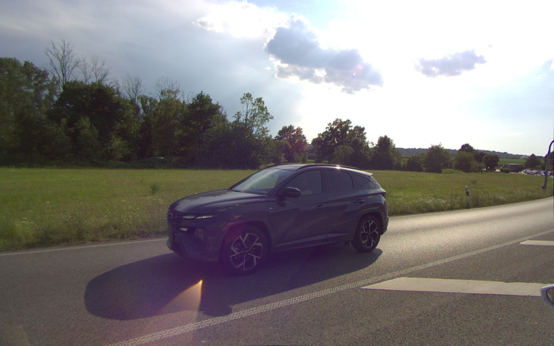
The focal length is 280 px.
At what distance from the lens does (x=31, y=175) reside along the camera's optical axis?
20.2 meters

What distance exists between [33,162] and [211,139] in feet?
75.0

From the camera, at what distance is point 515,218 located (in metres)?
10.2

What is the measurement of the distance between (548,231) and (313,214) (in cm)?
747

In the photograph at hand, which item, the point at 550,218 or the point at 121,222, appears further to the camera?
the point at 550,218

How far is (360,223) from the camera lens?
18.6 ft

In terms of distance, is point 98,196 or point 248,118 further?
point 248,118

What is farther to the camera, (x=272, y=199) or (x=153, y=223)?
(x=153, y=223)

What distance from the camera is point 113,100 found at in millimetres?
44168

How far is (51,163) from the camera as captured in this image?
3386cm

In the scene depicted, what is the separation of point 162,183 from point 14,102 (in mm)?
44179

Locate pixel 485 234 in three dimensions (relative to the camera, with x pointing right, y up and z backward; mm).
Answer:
(5212, -1452, -7169)

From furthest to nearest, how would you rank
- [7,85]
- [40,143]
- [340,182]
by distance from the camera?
[7,85] > [40,143] > [340,182]

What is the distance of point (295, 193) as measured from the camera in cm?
487

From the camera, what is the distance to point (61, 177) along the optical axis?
1833 cm

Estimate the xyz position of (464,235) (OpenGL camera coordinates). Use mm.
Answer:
(4601, -1437, -7056)

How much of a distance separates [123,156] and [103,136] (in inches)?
375

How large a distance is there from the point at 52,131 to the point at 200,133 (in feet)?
68.3

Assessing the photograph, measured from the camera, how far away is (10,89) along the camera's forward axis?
135 ft

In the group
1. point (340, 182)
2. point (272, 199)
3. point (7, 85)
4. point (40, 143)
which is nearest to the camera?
point (272, 199)

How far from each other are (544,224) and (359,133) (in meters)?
70.8

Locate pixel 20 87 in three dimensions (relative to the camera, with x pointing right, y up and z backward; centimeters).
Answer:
(-3852, 1253, -4236)

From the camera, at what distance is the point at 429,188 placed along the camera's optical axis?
701 inches
